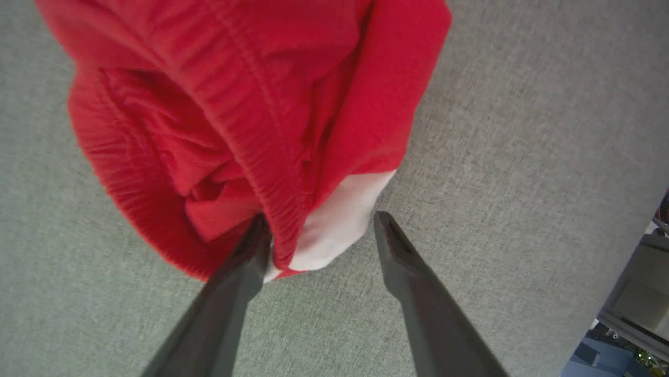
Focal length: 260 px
point (132, 332) camera range = 12.4 cm
3D distance between point (503, 63) and point (570, 58) = 3.3 cm
additional distance point (503, 63) beyond point (337, 133) = 2.3 cm
greater camera distance (point (488, 120), point (173, 154)) = point (488, 120)
nearer item, point (348, 74) vs point (570, 58) = point (348, 74)
point (348, 74) to point (337, 133) dist = 1.9 cm
